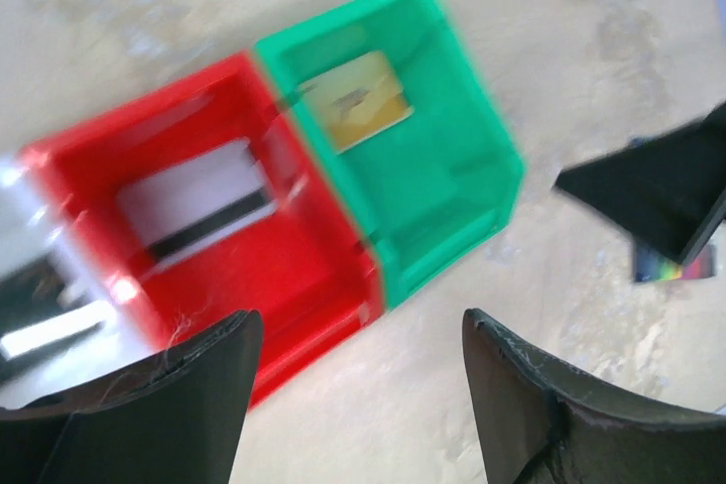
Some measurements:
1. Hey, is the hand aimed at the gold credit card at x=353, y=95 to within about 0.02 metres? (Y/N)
N
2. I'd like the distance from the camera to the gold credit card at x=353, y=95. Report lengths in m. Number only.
0.328
